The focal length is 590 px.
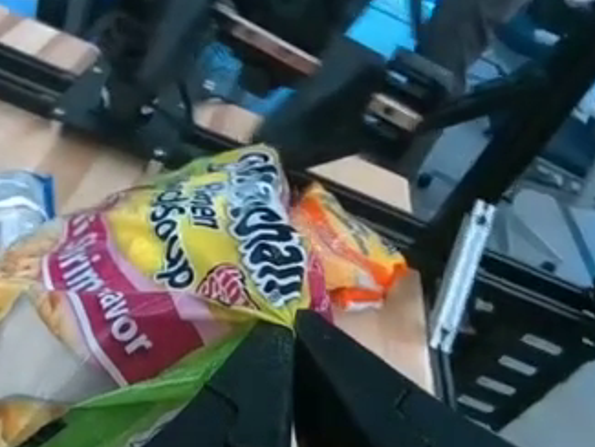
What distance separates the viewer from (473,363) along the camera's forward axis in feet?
2.379

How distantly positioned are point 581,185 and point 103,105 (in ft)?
6.501

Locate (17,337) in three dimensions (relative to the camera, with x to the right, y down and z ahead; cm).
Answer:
(-5.8, 2.4, 11.8)

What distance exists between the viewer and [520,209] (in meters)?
2.903

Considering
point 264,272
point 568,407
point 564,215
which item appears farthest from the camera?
point 564,215

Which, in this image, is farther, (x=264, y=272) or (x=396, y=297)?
(x=396, y=297)

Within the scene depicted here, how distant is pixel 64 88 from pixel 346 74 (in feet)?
1.448

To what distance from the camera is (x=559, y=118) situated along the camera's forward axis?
549 millimetres

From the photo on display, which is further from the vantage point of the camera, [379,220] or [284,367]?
[379,220]

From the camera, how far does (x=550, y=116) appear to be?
548 mm

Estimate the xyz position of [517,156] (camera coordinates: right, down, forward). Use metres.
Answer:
(0.205, -0.062, 0.579)

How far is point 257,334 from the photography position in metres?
0.093

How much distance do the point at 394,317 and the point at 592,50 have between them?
0.288m

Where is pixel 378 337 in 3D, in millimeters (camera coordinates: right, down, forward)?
(73, 106, 558)

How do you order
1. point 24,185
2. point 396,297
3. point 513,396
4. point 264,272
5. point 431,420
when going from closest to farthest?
point 431,420, point 264,272, point 24,185, point 396,297, point 513,396

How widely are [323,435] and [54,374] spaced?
0.060 m

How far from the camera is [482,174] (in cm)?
60.0

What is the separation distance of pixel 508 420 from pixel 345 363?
76.9 cm

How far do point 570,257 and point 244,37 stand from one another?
2752 mm

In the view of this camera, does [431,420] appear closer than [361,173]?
Yes

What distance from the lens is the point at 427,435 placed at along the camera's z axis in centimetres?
6.3

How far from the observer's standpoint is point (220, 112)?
73.6 centimetres

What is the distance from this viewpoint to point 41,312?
0.392 feet
